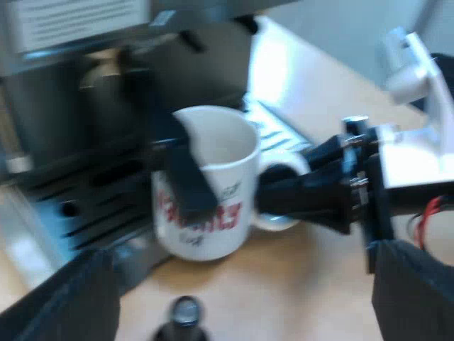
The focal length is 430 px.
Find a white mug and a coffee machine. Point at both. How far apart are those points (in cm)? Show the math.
White mug: pixel (224, 140), depth ≈ 35.0 cm
Coffee machine: pixel (76, 158), depth ≈ 40.5 cm
Difference across the image ≈ 14.0 cm
Depth difference = 40.5 − 35.0 = 5.5 cm
Straight-line distance = √(difference across the image² + depth difference²) = √(14.0² + 5.5²) = 15.0 cm
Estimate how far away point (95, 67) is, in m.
0.32
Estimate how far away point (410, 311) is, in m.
0.10
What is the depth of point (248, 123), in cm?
33.4
